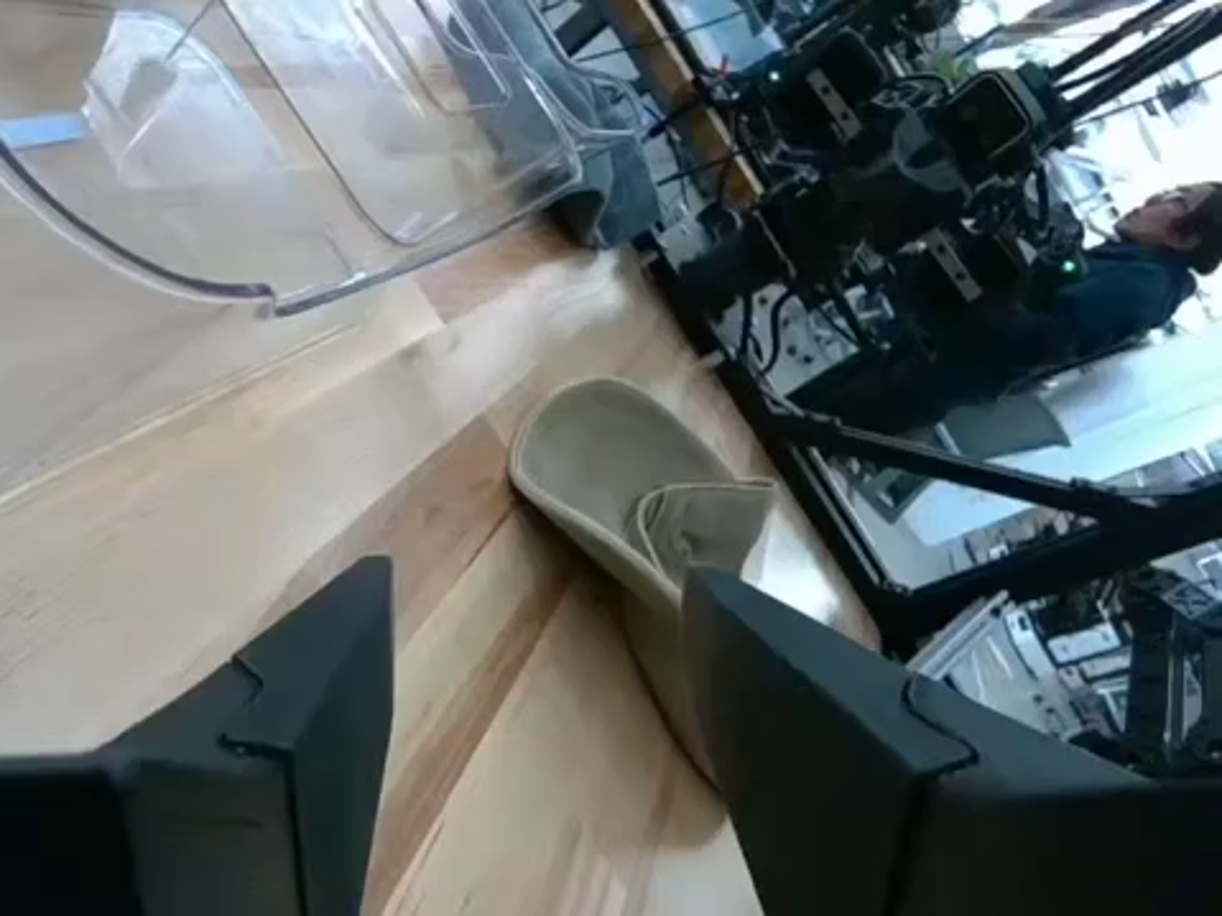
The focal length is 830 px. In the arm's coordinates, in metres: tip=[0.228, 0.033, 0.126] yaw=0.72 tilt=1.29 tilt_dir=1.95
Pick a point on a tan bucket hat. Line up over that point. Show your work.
Tan bucket hat: pixel (616, 468)
Going straight down, the gripper lands at: (54, 859)
Error right in the image ≈ 0.206 m
Error up in the image ≈ 0.250 m
Image right, in the arm's axes = (cos(yaw), sin(yaw)) = (cos(0.72), sin(0.72)) = (0.752, 0.659)
Image up, in the arm's axes = (-sin(yaw), cos(yaw)) = (-0.659, 0.752)
Move = error right × image right + error up × image up = 0.206 × (0.752, 0.659) + 0.250 × (-0.659, 0.752) = (-0.010, 0.324) m
Goal = tip + move = (0.228, 0.033) + (-0.010, 0.324) = (0.218, 0.357) m
Distance to move = √((-0.010)² + 0.324²) = 0.324 m
Lined up before the move (within 0.02 m)? 0.324 ≥ 0.02, so no
